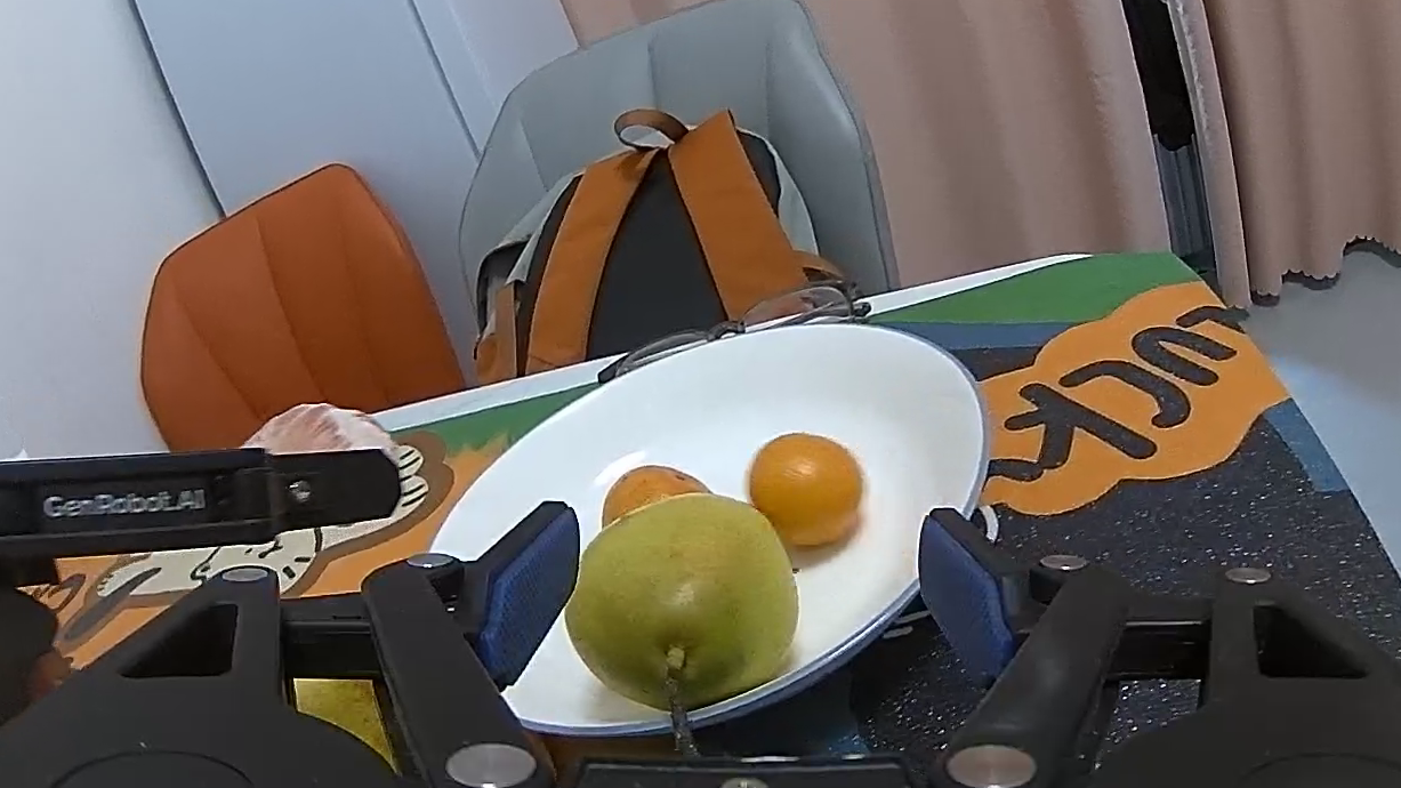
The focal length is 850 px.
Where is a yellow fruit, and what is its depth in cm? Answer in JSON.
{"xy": [805, 482], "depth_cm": 26.6}
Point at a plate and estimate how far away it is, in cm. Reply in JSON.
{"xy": [875, 390], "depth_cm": 31.6}
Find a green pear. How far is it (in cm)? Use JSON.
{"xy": [684, 596], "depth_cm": 19.0}
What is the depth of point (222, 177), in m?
1.156
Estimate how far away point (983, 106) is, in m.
1.406
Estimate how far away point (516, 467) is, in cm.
34.0
